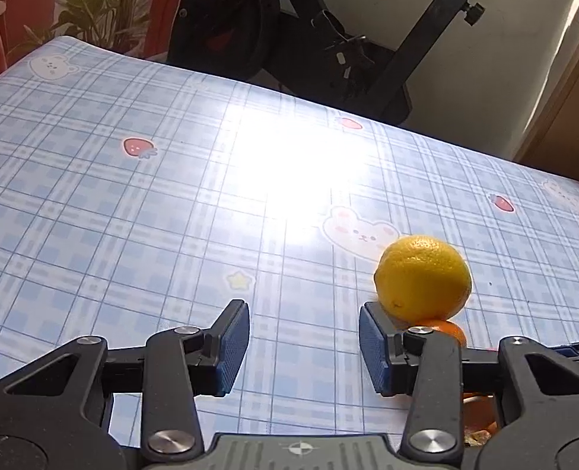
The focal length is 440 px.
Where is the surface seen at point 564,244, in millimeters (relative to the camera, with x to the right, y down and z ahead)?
(277, 14, 389)

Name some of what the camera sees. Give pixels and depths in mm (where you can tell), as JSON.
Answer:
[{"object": "lemon", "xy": [424, 279], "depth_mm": 247}, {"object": "exercise bike", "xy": [311, 0], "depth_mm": 939}, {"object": "orange", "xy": [451, 331]}]

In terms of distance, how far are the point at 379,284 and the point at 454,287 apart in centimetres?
4.5

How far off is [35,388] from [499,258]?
1.168 feet

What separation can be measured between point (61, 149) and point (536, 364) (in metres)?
0.334

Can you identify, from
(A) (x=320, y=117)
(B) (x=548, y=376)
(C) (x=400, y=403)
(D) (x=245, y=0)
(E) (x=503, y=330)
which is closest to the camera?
(B) (x=548, y=376)

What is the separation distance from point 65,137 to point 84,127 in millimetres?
21

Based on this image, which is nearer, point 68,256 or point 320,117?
point 68,256

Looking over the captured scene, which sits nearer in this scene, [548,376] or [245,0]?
[548,376]

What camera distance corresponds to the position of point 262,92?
44.5 centimetres

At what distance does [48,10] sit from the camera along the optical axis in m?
0.636

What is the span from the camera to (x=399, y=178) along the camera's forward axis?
394 mm

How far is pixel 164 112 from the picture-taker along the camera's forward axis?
0.375 m

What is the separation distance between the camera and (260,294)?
266 mm

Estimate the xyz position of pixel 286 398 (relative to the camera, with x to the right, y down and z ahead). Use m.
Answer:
(-0.002, 0.085, 0.222)

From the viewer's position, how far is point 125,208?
0.285 m

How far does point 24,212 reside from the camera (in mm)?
256

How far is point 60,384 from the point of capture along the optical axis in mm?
77
